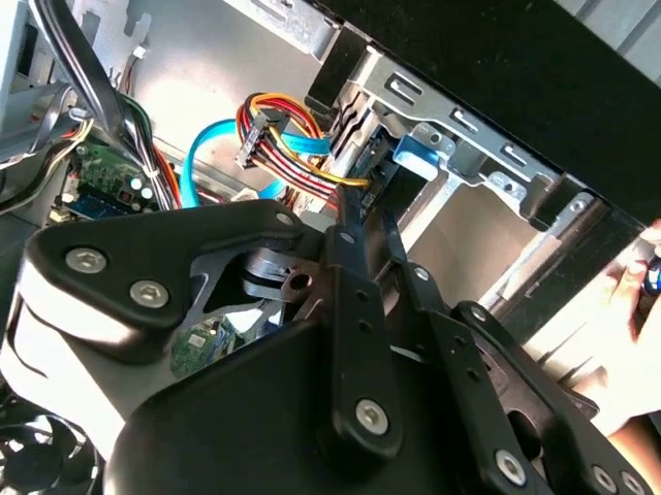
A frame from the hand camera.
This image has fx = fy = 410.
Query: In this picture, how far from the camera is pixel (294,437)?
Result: 62 millimetres
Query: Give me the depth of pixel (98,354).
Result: 68 millimetres
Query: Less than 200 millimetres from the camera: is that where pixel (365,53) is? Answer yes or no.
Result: yes
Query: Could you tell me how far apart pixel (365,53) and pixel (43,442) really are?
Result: 383 millimetres
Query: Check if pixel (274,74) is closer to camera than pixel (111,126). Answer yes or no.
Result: no
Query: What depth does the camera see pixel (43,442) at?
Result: 326 millimetres
